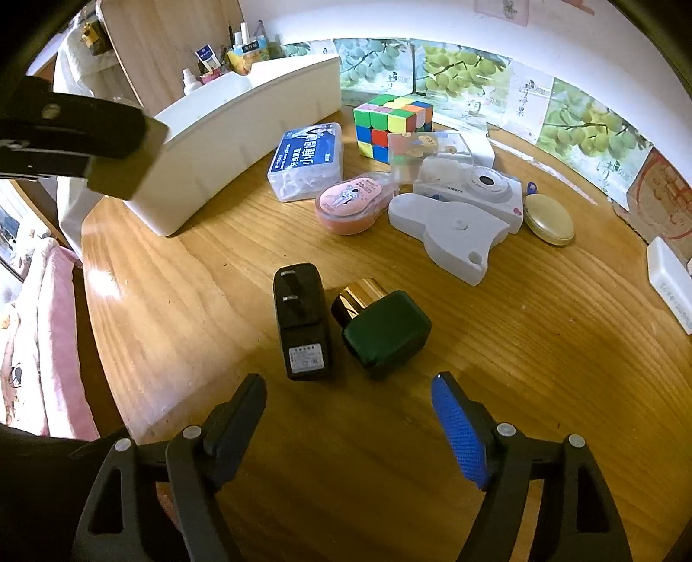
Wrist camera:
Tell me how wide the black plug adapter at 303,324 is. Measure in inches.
1.0 inches.
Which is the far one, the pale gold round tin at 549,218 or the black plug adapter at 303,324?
The pale gold round tin.
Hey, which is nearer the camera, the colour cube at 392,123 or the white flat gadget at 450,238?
The white flat gadget.
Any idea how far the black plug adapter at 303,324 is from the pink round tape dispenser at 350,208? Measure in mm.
96 millimetres.
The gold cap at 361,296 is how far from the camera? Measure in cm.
13.0 centimetres.
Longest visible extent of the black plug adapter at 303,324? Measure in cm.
6.0 centimetres.
